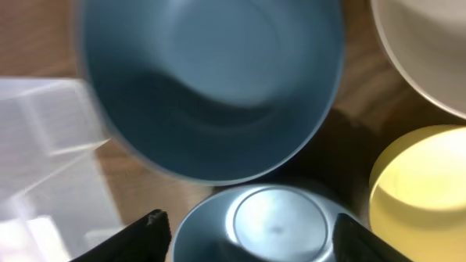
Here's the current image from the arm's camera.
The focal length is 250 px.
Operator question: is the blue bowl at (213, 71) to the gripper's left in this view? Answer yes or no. yes
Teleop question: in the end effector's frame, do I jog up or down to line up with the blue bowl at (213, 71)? up
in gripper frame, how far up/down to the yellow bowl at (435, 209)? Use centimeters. down by 7.4 cm
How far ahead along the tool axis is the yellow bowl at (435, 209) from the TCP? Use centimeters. 10.1 cm
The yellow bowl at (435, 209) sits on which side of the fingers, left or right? right
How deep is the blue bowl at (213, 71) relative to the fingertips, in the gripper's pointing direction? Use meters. 0.152 m
